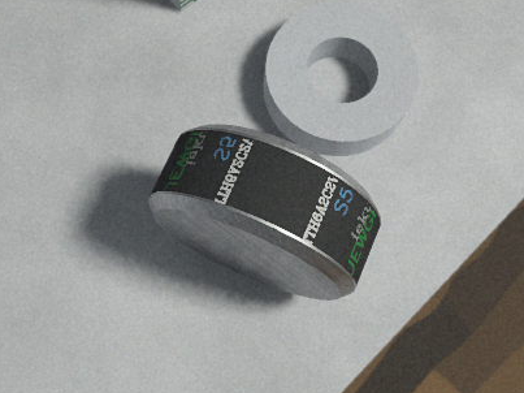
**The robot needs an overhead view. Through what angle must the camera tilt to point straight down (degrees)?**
17 deg

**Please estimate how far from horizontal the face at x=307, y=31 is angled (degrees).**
0 deg

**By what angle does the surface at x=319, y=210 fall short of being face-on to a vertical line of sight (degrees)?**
24 deg

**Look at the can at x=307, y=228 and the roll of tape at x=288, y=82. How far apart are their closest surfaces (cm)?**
3 centimeters

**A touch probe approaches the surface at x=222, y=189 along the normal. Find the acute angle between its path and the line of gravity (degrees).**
18 deg

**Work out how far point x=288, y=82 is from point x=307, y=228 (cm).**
10 centimeters

